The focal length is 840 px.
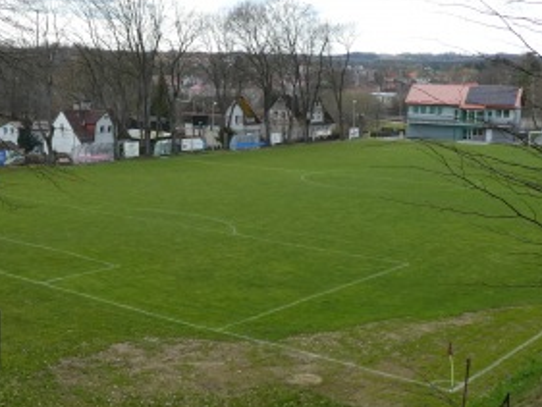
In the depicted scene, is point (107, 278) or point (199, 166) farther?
point (199, 166)

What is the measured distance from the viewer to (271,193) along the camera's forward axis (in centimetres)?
4821

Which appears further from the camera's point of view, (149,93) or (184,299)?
(149,93)

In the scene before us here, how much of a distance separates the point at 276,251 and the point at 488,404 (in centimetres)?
1594

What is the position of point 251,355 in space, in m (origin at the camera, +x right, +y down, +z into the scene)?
(-0.47, 3.63, 20.01)

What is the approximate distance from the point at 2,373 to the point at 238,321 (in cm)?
692

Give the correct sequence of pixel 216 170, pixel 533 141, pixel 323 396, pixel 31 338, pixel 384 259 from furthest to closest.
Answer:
pixel 216 170 → pixel 384 259 → pixel 31 338 → pixel 323 396 → pixel 533 141

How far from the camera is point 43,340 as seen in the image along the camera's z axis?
20.8m

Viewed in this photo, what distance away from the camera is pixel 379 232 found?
36466mm

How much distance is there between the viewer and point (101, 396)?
17085 mm

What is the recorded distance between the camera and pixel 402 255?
105ft

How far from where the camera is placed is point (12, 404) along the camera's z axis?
16.5 meters

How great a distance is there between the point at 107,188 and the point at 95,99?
31.1 meters

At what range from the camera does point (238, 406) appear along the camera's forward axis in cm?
1674

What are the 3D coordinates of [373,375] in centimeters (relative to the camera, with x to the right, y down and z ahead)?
(225, 380, 1871)

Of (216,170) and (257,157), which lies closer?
(216,170)

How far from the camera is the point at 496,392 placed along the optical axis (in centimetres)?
1750

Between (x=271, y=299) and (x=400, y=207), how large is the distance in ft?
63.8

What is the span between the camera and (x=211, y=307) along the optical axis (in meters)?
24.3

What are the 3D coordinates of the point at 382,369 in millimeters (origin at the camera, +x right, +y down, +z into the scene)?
(2514, 3742, 19102)

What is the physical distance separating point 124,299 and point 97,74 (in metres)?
49.6

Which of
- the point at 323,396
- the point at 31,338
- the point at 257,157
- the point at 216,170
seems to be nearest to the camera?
the point at 323,396

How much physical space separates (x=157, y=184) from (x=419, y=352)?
33.6m
